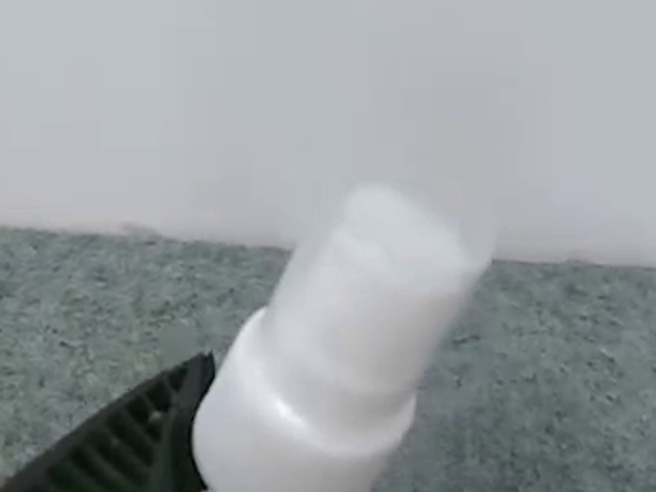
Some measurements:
Taking depth into account, what's the distance between pixel [374, 68] and pixel [17, 125]? Measure in cm.

My estimate is 13.0 cm.

How far is pixel [176, 163] to pixel [494, 327]? Measure in cm.

Around 13.1 cm.

Distance of pixel [485, 376] from the lens? Measure in cm.

Around 29.4 cm.

Is pixel [89, 68] nearer than 57 cm to the camera or not? Write 1 for yes and 0 for no.

1

For this image, is pixel [176, 163] less than 60 cm away from the camera? Write 1 for yes and 0 for no.

1

What depth does the camera see pixel [526, 100] at? Measure in cm.

29.5 cm from the camera.

